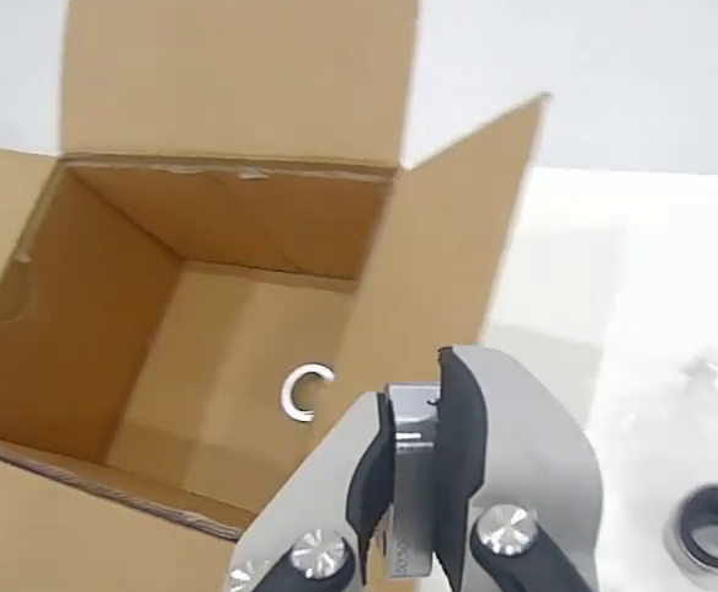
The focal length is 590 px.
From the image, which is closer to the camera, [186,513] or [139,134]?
[186,513]

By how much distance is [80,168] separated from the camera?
503 millimetres

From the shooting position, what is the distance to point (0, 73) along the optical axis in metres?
2.258

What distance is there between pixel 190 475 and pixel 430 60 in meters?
1.275

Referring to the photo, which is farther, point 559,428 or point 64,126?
point 64,126

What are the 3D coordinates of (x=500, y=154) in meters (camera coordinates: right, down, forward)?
(0.062, -0.063, 0.269)

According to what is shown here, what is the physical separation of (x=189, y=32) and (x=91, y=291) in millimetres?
233

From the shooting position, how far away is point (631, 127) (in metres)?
1.219

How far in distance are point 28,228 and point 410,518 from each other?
47.4cm

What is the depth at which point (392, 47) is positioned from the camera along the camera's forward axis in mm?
368

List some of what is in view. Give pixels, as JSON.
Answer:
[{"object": "small clear scrap", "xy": [711, 376]}]

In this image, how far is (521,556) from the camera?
73 mm

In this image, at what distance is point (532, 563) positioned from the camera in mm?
72

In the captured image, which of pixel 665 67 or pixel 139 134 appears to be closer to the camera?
pixel 139 134

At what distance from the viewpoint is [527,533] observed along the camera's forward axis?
0.076 meters

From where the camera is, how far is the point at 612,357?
16.79 inches

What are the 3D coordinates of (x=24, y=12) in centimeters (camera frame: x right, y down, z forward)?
(-121.4, -101.6, 238.0)

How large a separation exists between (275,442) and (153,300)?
201 millimetres
